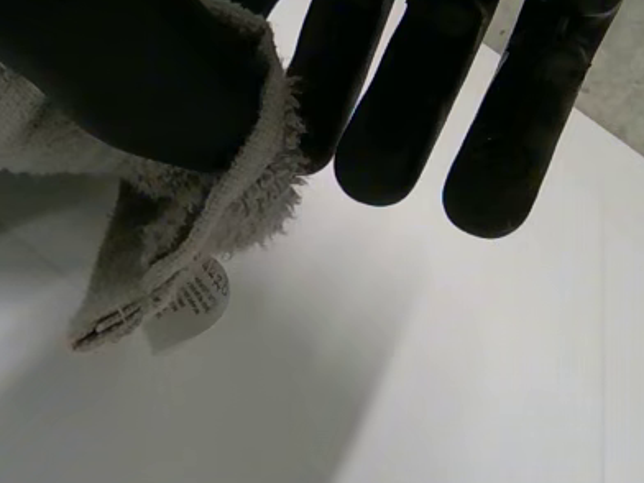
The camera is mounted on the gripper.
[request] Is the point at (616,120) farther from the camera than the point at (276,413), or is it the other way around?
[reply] The point at (616,120)
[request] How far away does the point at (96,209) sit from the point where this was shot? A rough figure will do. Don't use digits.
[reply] Twenty centimetres
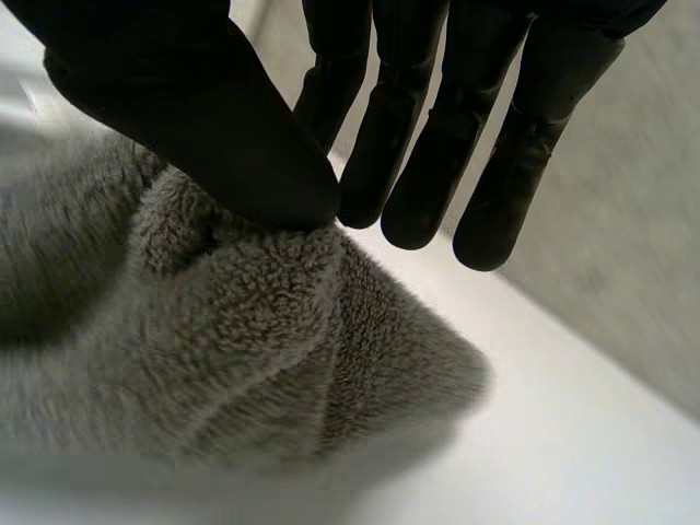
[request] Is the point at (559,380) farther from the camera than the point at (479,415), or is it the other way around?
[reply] The point at (559,380)
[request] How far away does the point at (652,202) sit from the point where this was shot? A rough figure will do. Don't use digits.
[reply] Fifty-two centimetres
